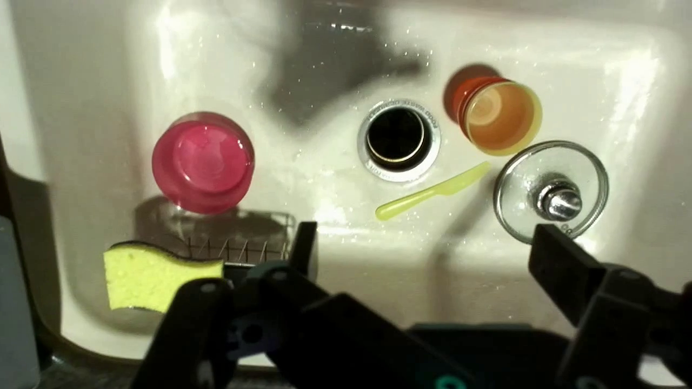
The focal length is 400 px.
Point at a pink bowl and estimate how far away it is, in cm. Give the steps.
Position in the image: (207, 161)
Opposite edges: (152, 163), (253, 163)
Span in the image = 253 - 152 = 101 px
Actual span ≈ 12.2 cm
Depth = focal length × actual span / span in the image = 400 × 12.2 / 101 = 48.3 cm
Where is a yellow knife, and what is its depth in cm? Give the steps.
Position in the image: (433, 192)
Opposite edges: (376, 217), (488, 170)
Span in the image = √((488 - 376)² + (217 - 170)²) = 121 px
Actual span ≈ 17.1 cm
Depth = focal length × actual span / span in the image = 400 × 17.1 / 121 = 56.5 cm
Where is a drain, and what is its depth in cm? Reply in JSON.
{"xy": [399, 140], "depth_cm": 54.8}
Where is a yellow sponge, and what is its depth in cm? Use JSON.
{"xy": [154, 275], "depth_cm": 40.7}
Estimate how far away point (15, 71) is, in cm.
31.8
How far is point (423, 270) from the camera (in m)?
0.578
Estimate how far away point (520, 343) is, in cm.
9.1
